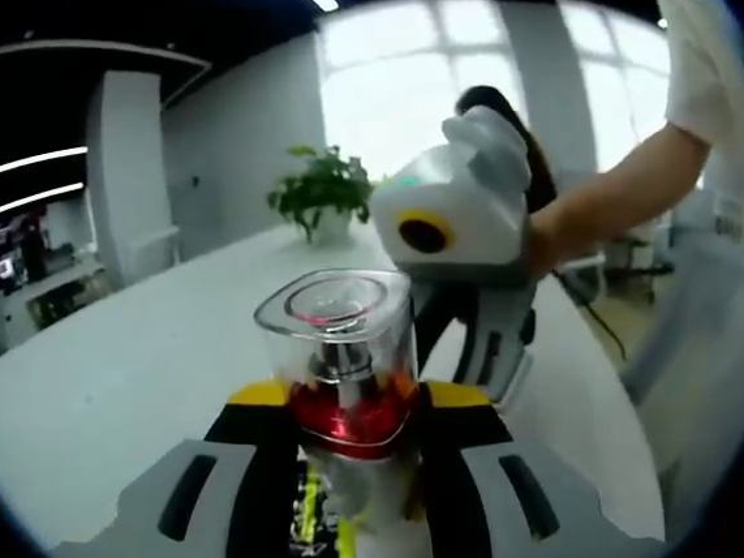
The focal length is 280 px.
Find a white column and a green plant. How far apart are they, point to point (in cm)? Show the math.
White column: pixel (127, 179), depth ≈ 188.9 cm
Green plant: pixel (332, 181), depth ≈ 84.3 cm
Gap in the image plane ≈ 218.2 cm
Depth gap = 188.9 − 84.3 = 104.6 cm
Total distance = √(gap in the image plane² + depth gap²) = √(218.2² + 104.6²) = 242.0 cm
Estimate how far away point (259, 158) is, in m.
2.58
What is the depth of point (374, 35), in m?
1.96
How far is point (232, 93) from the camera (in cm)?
247.2
